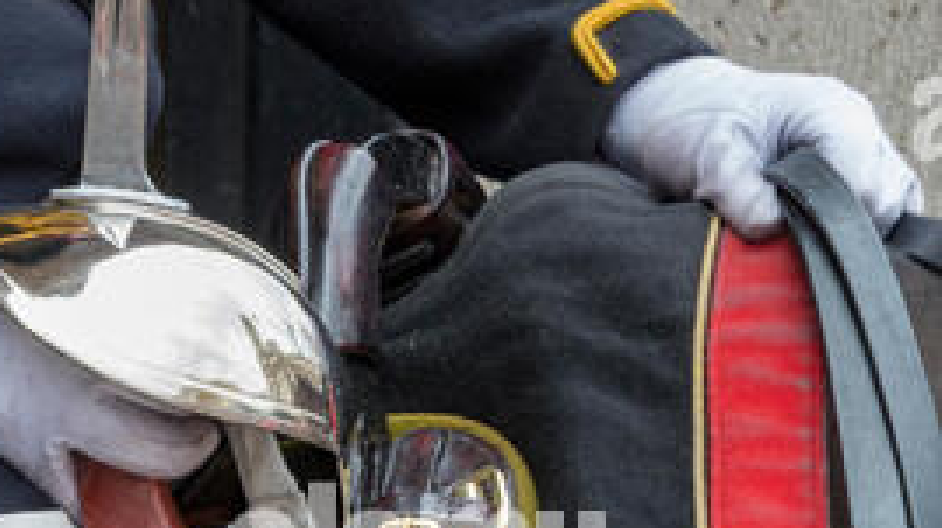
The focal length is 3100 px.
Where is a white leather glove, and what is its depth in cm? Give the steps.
Position in the image: (754, 134)
Edges: (611, 120), (912, 169)
Size in pixels = √((912 - 611)² + (169 - 120)²) = 305 px
Physical size ≈ 14.0 cm
Distance = focal length × physical size / size in pixels = 3100 × 14.0 / 305 = 142.3 cm
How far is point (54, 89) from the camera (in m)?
1.32
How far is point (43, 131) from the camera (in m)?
1.32
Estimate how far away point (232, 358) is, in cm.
118.7
